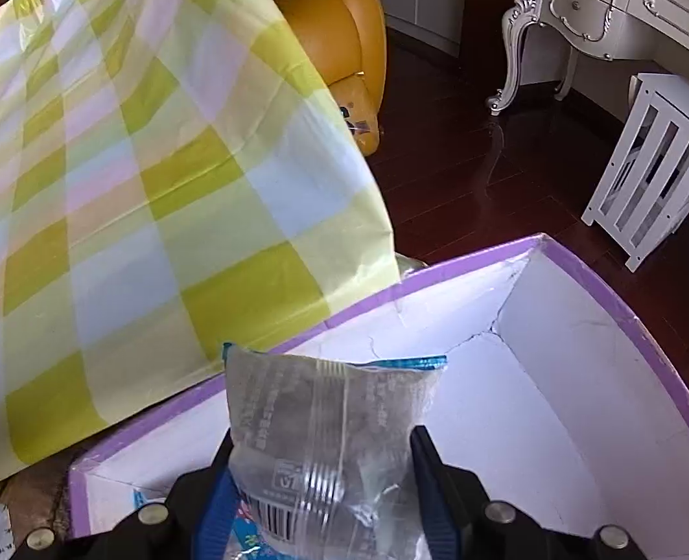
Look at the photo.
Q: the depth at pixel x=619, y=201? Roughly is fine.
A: 885mm
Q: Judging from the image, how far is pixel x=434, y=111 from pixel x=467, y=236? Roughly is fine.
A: 632mm
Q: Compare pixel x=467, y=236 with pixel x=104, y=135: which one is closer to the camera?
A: pixel x=104, y=135
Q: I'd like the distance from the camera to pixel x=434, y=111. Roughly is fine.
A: 1379mm
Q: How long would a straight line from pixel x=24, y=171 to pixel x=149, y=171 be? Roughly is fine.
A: 164mm
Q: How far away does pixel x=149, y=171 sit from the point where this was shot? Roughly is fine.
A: 233mm
